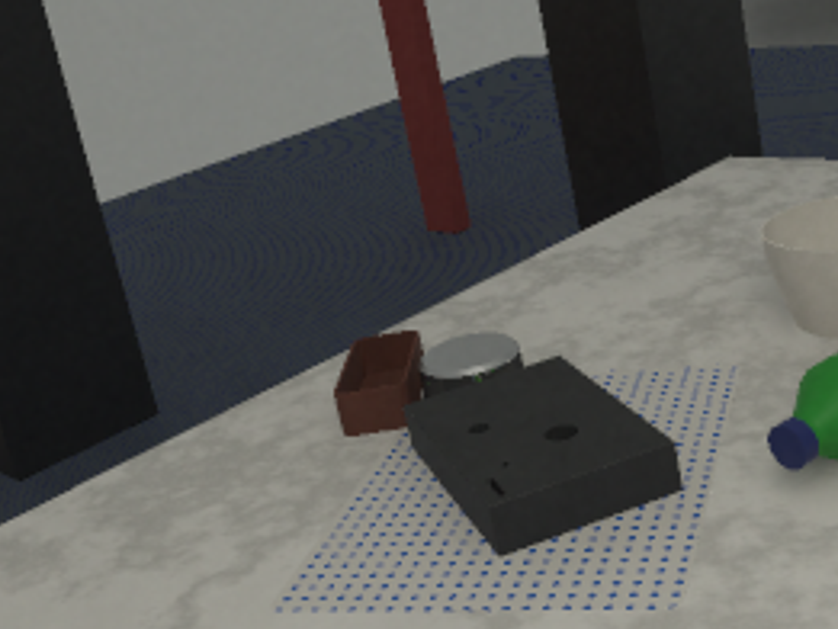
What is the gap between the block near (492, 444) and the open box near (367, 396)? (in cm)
4.1
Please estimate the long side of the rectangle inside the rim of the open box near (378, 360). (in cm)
11.8
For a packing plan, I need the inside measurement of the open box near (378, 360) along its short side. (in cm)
5.4
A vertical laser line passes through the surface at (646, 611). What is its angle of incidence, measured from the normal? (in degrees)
0
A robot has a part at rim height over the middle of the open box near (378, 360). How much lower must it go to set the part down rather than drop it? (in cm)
3.4
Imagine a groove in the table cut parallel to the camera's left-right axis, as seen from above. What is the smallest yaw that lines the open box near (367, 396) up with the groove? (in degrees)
84
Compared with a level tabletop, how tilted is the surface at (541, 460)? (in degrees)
0
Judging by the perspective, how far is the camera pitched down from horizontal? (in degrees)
19
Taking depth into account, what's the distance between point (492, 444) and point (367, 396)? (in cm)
16.9
